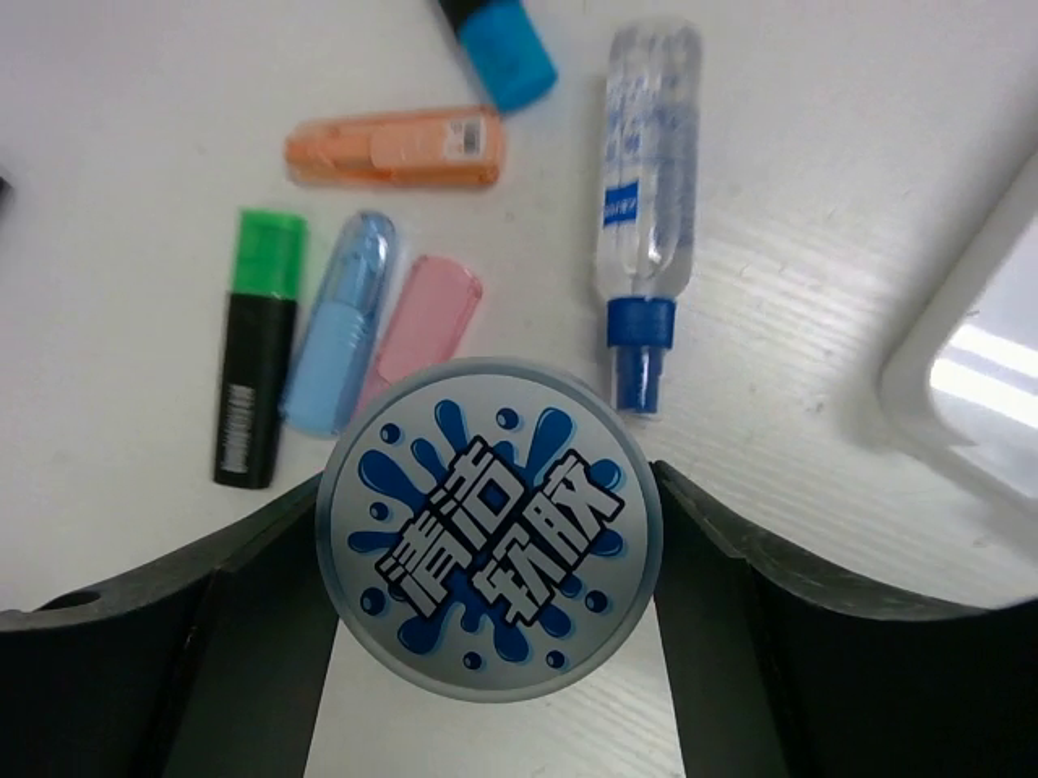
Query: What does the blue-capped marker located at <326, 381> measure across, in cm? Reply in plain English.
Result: Approximately 2.4 cm.
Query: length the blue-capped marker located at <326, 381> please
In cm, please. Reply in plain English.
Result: About 8.5 cm, I think.
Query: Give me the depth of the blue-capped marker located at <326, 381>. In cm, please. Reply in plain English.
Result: Maybe 23.3 cm.
